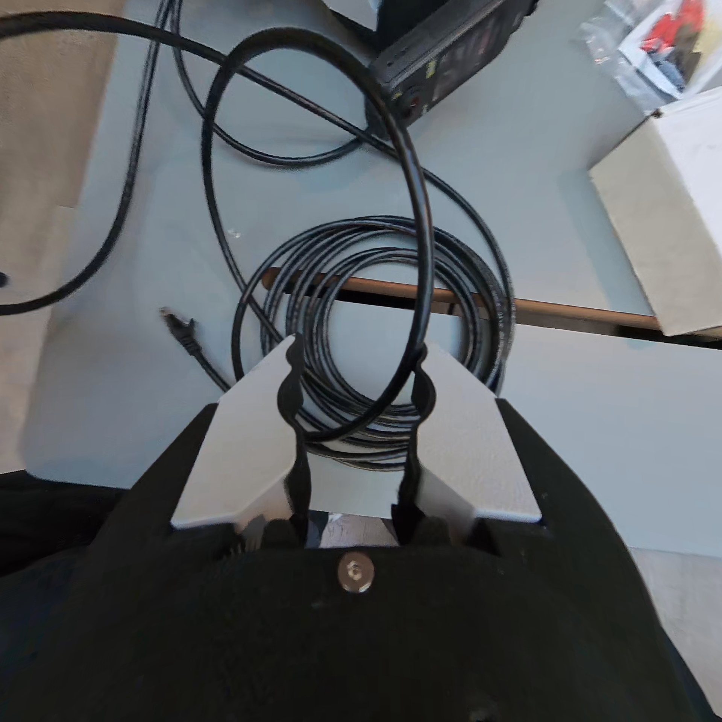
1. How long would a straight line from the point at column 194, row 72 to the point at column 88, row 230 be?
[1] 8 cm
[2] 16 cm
2
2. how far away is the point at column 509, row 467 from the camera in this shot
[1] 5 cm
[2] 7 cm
2
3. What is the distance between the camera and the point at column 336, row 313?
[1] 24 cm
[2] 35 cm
1
